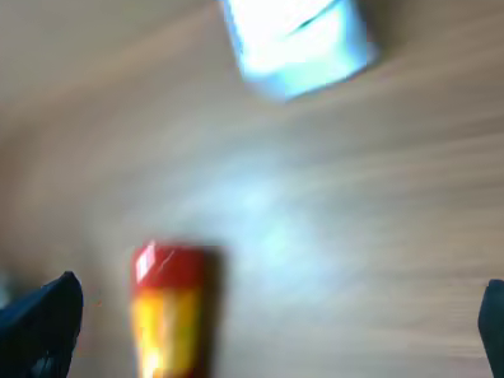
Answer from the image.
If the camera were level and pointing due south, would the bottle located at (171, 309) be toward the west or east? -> East.
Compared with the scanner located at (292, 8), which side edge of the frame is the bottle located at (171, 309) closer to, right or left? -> Left.
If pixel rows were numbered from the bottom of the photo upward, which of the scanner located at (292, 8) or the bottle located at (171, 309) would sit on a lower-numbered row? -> The bottle.
